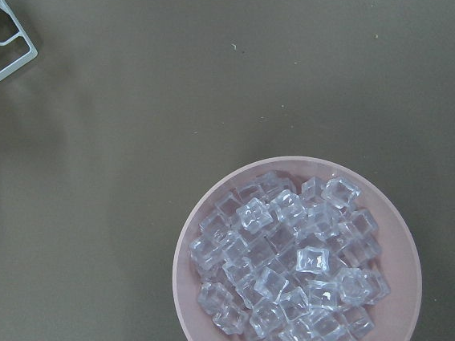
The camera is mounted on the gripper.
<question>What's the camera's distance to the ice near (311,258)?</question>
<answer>Approx. 33.4 cm</answer>
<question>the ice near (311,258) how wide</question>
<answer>Approx. 2.7 cm</answer>
